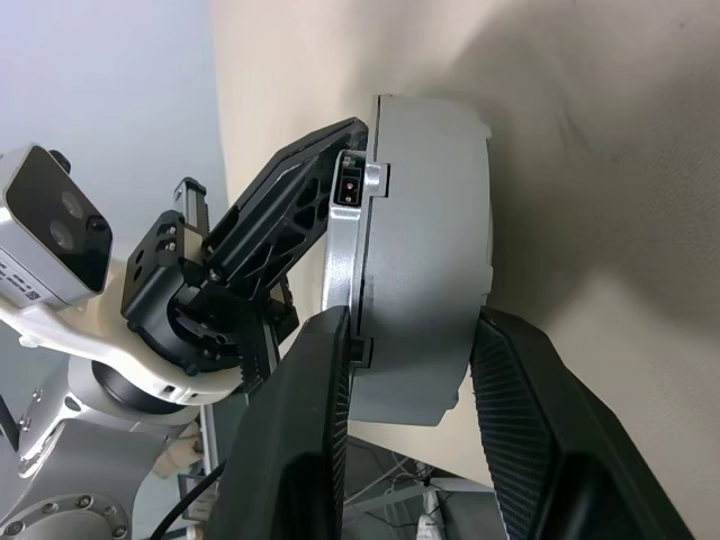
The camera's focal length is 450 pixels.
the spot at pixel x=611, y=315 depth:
4.2 inches.
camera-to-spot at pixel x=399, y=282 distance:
3.3 inches.
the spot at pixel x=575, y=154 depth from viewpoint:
4.3 inches.
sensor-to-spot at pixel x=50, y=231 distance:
4.7 inches.
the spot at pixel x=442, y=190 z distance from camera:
3.4 inches.
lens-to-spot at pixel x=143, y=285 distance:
5.5 inches.
